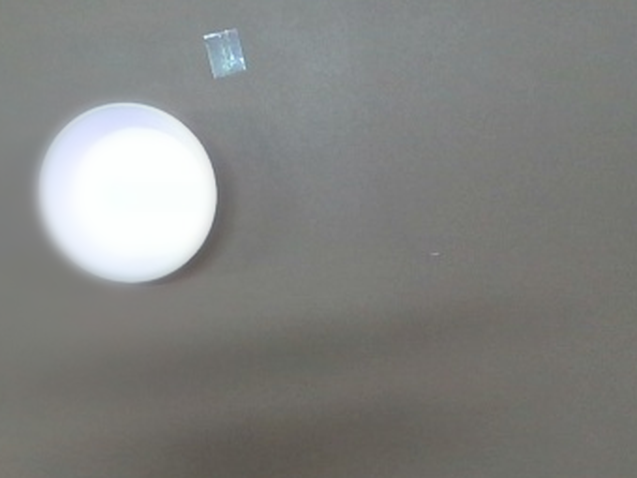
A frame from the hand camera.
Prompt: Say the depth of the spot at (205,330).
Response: ~53.8 cm

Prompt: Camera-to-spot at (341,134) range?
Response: ~53.0 cm

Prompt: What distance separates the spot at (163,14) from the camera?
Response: ~51.5 cm

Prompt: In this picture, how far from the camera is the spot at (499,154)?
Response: ~53.7 cm

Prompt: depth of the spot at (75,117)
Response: ~51.8 cm

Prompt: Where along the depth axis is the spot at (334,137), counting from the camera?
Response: ~53.0 cm

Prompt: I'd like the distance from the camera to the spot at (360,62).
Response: ~52.6 cm

